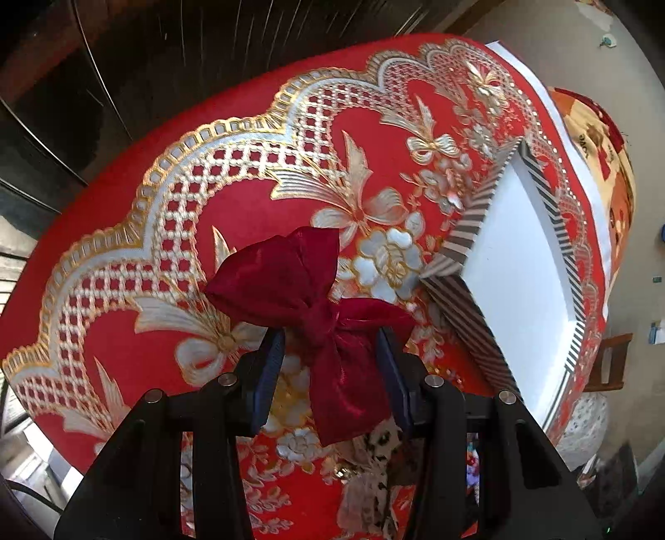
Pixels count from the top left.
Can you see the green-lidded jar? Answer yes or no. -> No
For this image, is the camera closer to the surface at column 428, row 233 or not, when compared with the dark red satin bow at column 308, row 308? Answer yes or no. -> No
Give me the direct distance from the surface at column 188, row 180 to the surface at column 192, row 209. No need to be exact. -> About 0.02 metres apart.
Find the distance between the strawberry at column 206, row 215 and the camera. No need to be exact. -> I can't answer that: there isn't a strawberry in the photo.
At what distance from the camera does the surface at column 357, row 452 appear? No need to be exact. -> The camera is 0.13 metres from the surface at column 357, row 452.
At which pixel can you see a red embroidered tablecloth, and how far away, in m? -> column 175, row 233, 0.12 metres
